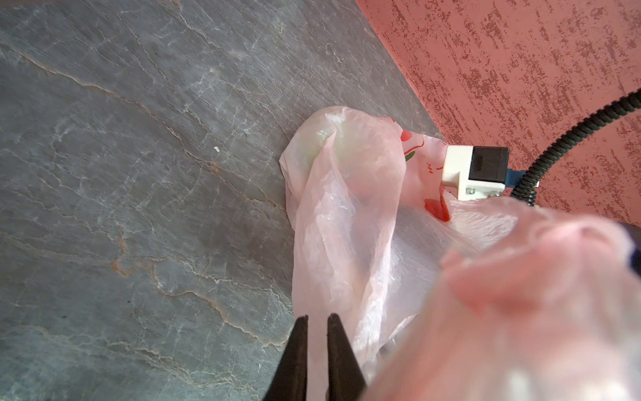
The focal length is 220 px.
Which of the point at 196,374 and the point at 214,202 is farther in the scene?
the point at 214,202

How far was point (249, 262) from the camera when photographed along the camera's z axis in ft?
0.696

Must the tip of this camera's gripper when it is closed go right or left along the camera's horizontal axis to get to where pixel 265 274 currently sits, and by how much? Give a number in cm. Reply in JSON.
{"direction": "left", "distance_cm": 5.0}

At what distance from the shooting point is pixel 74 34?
18.2 cm

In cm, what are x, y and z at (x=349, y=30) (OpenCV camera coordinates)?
(6.3, -31.4, 45.0)

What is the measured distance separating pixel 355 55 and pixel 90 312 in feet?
1.599

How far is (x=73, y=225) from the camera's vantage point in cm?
15.2

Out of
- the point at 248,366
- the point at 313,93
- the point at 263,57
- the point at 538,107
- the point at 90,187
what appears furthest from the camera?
the point at 538,107

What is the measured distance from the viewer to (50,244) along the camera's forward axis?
0.144 meters

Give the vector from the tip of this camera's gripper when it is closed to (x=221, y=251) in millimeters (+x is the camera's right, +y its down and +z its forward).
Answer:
(-85, -7, 107)

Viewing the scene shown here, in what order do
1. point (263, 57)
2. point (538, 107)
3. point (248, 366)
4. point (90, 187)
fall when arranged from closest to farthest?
point (90, 187) → point (248, 366) → point (263, 57) → point (538, 107)

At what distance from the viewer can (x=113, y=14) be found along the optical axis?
204 millimetres

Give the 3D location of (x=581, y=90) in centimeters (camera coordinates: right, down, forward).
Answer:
(50.8, -19.6, 43.5)

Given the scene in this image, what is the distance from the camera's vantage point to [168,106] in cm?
21.0

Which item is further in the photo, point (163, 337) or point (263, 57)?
point (263, 57)

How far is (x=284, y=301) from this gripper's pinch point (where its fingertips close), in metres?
0.138

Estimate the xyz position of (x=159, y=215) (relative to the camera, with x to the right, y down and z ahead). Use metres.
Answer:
(-0.128, 0.013, 0.182)

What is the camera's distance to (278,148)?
0.269m

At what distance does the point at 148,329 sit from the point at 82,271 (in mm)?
56

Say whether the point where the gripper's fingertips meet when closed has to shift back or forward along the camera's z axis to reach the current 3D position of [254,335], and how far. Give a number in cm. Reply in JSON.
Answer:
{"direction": "forward", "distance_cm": 10.3}

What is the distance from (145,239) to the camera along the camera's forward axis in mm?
172

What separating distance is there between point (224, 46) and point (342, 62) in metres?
0.215

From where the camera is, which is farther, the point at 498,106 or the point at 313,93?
the point at 498,106

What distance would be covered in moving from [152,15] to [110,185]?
0.561 ft

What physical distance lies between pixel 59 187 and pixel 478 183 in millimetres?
310

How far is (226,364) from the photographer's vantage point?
0.592ft

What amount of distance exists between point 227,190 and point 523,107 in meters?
0.628
